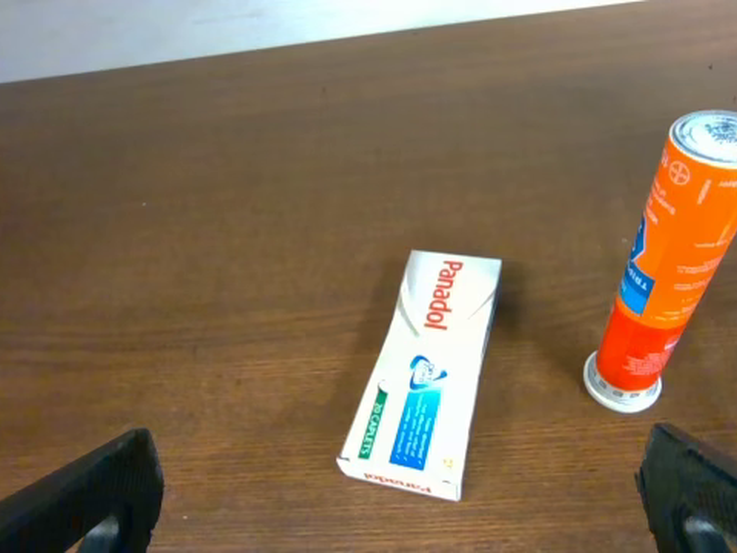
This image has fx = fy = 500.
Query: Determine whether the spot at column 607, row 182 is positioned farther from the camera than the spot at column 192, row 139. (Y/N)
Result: N
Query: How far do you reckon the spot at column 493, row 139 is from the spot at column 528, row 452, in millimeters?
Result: ~254mm
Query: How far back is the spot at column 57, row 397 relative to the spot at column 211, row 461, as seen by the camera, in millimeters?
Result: Roughly 43mm.
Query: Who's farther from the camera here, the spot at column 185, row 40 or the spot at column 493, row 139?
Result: The spot at column 185, row 40 is farther.
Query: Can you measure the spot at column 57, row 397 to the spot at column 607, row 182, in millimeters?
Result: approx 364mm
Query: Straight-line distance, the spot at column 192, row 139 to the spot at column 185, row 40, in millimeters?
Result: Close to 193mm.
